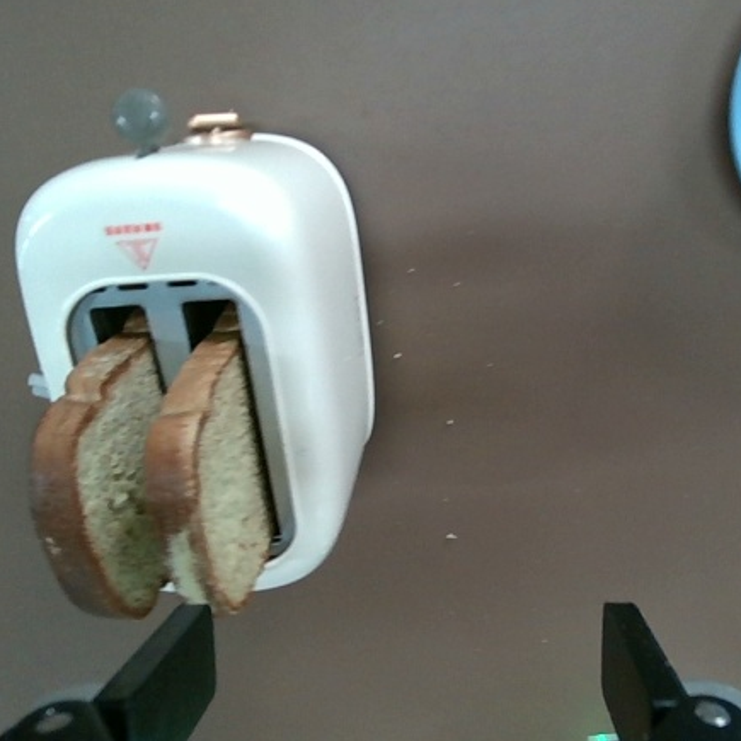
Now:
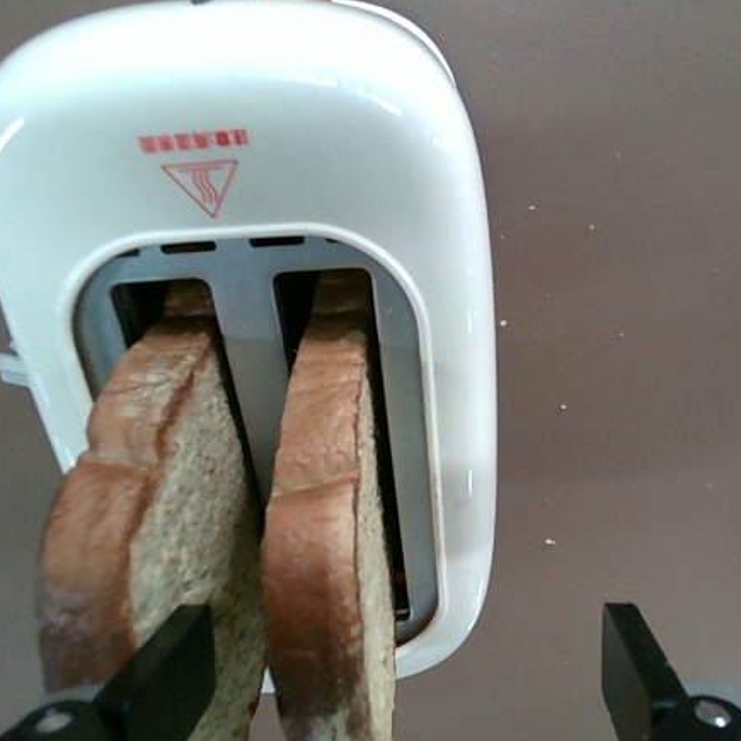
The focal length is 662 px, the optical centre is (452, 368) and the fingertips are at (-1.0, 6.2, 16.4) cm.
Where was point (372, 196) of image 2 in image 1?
[232, 258]
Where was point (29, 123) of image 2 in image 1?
[48, 220]
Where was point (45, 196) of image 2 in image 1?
[54, 259]
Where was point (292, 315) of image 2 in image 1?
[196, 330]
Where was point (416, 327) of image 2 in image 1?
[262, 333]
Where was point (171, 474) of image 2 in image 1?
[109, 409]
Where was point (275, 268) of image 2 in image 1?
[182, 299]
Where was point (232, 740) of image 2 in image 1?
[145, 587]
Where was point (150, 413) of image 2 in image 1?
[99, 374]
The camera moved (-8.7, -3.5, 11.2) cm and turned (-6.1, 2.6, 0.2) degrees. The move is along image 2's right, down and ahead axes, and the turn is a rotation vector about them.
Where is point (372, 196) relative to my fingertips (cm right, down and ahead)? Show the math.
In image 1: (232, 258)
Lens distortion: small
With the camera's turn undone = (232, 258) rotated by (6.1, -2.6, -0.2) degrees = (192, 182)
Disparity in x = 192 − 372 = -180 px
Pixels from centre = 192 − 452 = -260 px
Depth = (focal length × move right − pixels from centre × move ahead) ÷ disparity = (662 × (-8.7) − (-260) × 11.2) ÷ (-180) = (-5759.4 − (-2912)) ÷ (-180) = -2847.4 ÷ (-180) = 15.8 cm
Right of the camera = (x − centre x) × depth ÷ focal length = (372 − 452) × 15.8 ÷ 662 = -1.9 cm
Down from the camera = (y − centre y) × depth ÷ focal length = (196 − 368) × 15.8 ÷ 662 = -4.1 cm
Offset = (right, down, depth) − fingertips = (-1.9, -4.1, 15.8) − (-1.0, 6.2, 16.4) = (-0.9, -10.3, -0.6) cm
Between the fingers? no
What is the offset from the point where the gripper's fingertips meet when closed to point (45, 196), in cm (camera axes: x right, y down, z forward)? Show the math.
In image 1: (54, 259)
Lens distortion: small
With the camera's turn undone = (54, 259) rotated by (6.1, -2.6, -0.2) degrees = (1, 182)
Disparity in x = 1 − 45 = -44 px
Pixels from centre = 1 − 452 = -451 px
Depth = (focal length × move right − pixels from centre × move ahead) ÷ disparity = (662 × (-8.7) − (-451) × 11.2) ÷ (-44) = (-5759.4 − (-5051.2)) ÷ (-44) = -708.2 ÷ (-44) = 16.1 cm
Right of the camera = (x − centre x) × depth ÷ focal length = (45 − 452) × 16.1 ÷ 662 = -9.9 cm
Down from the camera = (y − centre y) × depth ÷ focal length = (196 − 368) × 16.1 ÷ 662 = -4.2 cm
Offset = (right, down, depth) − fingertips = (-9.9, -4.2, 16.1) − (-1.0, 6.2, 16.4) = (-8.9, -10.4, -0.3) cm
Between the fingers? no
